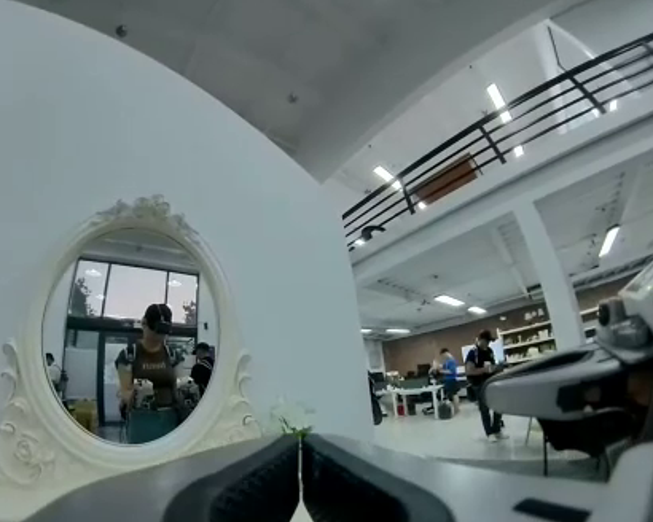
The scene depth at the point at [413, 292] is 184.7 inches.
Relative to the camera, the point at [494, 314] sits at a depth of 223.6 inches.
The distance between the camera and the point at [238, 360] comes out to 22.7 inches.
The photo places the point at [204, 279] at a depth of 26.0 inches.
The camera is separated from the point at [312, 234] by 44.8 inches.
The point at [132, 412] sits 14.8 inches from the camera.
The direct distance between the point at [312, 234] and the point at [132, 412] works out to 38.3 inches.
